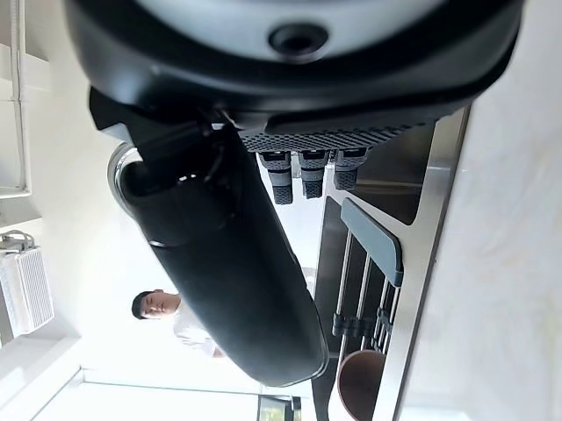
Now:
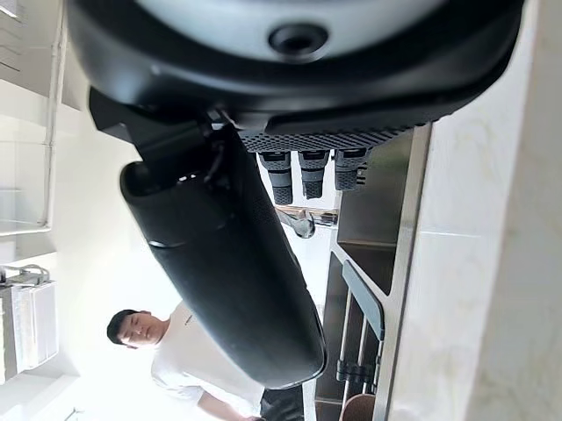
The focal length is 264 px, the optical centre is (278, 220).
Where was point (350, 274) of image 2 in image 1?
[352, 213]
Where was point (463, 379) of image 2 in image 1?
out of view
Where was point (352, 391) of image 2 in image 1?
[350, 347]
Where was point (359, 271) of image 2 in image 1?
[363, 206]
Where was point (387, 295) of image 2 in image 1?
[408, 224]
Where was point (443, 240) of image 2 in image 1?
[521, 106]
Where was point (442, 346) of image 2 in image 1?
[514, 280]
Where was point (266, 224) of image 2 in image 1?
on the gripper
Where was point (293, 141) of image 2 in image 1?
on the gripper
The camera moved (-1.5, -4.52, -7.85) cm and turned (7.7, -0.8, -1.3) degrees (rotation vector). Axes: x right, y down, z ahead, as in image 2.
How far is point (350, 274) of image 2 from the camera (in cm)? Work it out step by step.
In image 1: (352, 213)
Lens distortion: small
With the camera's turn undone = (352, 213) rotated by (-7.7, 0.8, 1.3) degrees = (356, 250)
Disparity in y = 250 - 274 = -24 px
Pixels from centre = 250 - 220 = 30 px
Depth = (focal length × move down - pixels from centre × move ahead) / disparity = (264 × (-4.52) - 30 × (-7.85)) / (-24) = (-1193.28 - (-235.5)) / (-24) = -957.78 / (-24) = 39.9 cm
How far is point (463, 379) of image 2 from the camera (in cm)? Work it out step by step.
In image 1: out of view, so can't triangulate
Estimated depth ≈ 15.6 cm
